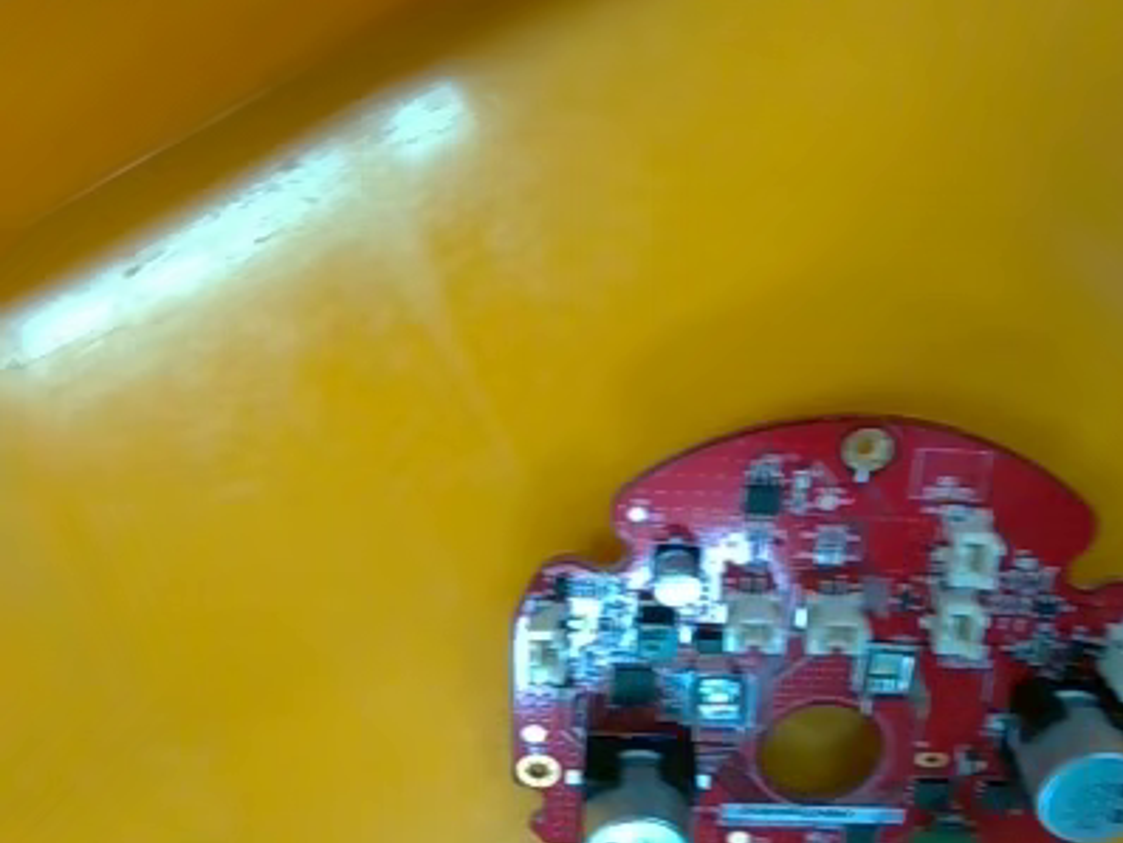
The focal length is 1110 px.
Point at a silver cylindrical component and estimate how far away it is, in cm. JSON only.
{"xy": [641, 833], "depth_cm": 14.9}
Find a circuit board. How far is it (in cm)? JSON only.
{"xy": [924, 590], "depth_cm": 15.5}
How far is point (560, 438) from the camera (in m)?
0.158
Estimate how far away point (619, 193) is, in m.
0.148
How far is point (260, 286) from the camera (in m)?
0.151
